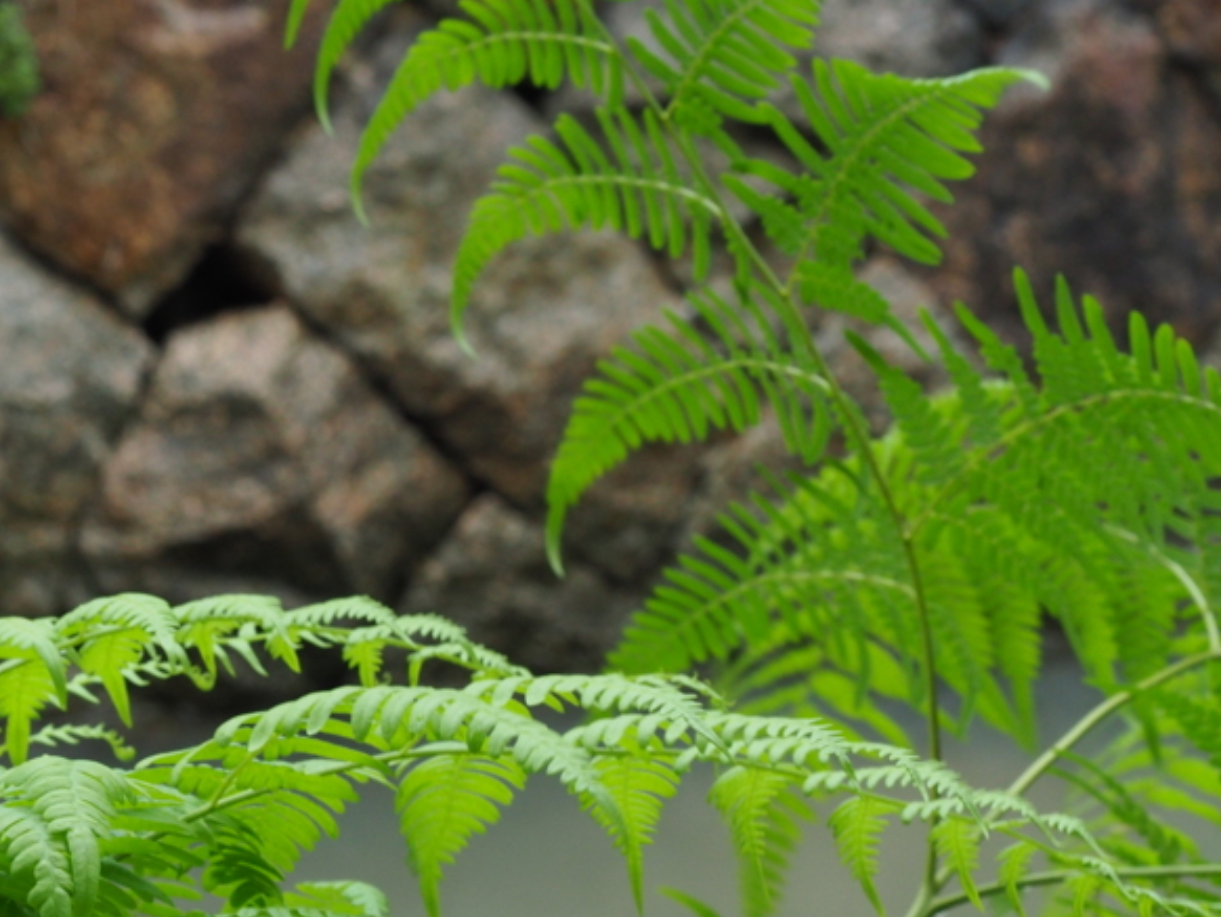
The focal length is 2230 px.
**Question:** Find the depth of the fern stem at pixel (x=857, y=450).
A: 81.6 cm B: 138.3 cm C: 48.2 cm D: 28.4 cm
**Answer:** A

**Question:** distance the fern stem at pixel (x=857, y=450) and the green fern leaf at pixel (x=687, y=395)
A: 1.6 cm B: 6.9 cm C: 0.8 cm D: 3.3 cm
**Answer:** B

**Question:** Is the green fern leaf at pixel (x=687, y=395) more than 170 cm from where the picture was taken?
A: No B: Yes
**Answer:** A

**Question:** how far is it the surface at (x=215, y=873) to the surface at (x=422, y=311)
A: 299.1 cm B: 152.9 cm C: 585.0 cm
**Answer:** B

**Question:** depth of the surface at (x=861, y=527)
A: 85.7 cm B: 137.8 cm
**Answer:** A

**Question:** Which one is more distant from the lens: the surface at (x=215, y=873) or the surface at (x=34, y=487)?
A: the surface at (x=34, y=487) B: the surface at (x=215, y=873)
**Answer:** A

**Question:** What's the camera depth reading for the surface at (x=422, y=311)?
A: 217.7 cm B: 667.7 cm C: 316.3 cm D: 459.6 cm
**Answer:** A

